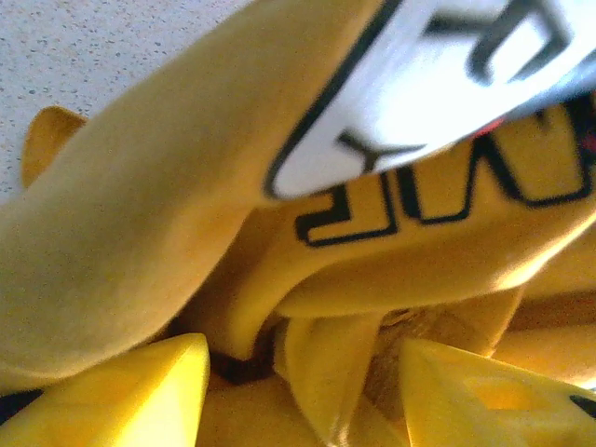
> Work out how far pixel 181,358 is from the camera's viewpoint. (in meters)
0.076 meters
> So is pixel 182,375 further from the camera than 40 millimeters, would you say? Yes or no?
Yes
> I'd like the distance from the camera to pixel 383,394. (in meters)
0.090 meters
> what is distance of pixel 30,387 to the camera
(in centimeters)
6.2 centimeters
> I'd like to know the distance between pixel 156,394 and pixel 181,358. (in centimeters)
1.3 centimeters
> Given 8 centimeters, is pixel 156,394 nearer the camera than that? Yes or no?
Yes
